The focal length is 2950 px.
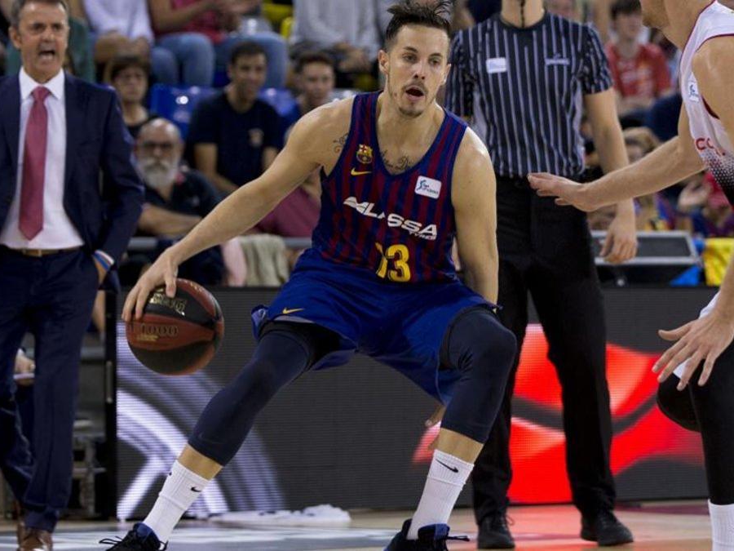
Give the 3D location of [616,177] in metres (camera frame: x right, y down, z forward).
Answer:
(0.76, -0.30, 9.05)

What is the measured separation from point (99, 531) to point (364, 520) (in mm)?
1425

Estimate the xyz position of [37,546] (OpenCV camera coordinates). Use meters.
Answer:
(-1.22, 1.01, 10.98)

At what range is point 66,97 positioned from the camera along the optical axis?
1194 centimetres

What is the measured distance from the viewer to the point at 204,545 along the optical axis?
11.2 metres

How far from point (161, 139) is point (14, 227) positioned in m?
4.49

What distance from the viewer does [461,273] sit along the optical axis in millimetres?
13471

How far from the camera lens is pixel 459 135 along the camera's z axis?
9403mm

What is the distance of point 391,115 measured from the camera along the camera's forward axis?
9273 mm

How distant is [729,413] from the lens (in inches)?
295

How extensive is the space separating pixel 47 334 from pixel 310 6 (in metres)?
9.99

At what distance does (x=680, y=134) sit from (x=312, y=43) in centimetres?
1254

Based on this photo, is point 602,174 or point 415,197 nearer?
point 415,197

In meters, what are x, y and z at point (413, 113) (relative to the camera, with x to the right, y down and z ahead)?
(0.14, -0.50, 9.15)

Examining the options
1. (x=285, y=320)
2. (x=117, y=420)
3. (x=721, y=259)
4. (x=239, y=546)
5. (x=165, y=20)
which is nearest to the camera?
(x=285, y=320)

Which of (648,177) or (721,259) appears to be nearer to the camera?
(648,177)

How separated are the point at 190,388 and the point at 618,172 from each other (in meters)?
4.88

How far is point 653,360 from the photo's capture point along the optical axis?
14.9m

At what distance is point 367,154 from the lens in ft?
30.2

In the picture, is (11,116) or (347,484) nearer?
(11,116)

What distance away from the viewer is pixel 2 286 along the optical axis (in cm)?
1150

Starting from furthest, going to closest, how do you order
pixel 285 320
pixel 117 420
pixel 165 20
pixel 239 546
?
1. pixel 165 20
2. pixel 117 420
3. pixel 239 546
4. pixel 285 320

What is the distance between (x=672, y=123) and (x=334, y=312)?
1205 cm
